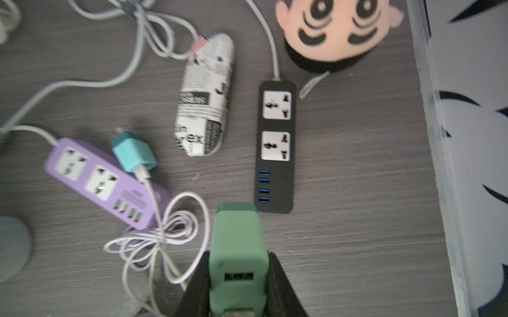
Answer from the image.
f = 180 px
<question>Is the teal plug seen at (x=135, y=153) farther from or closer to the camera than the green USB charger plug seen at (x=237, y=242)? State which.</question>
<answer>farther</answer>
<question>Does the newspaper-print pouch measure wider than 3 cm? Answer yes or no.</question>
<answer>yes</answer>
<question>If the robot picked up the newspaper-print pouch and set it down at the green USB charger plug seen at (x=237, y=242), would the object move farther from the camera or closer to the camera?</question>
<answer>closer</answer>
